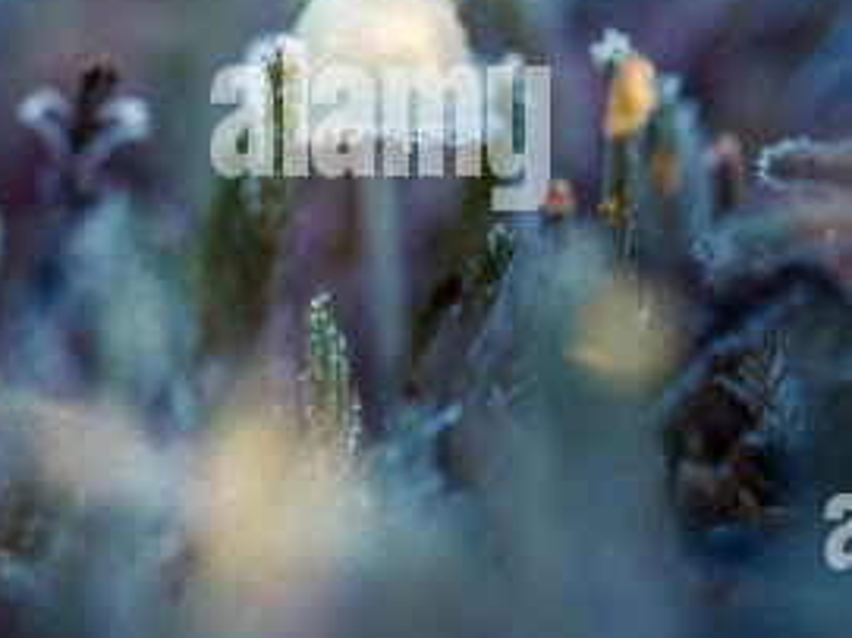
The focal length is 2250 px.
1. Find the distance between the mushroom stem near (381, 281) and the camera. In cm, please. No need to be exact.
That's 16 centimetres.
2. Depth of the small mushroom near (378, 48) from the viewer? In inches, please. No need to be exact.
The camera is 6 inches from the small mushroom near (378, 48).
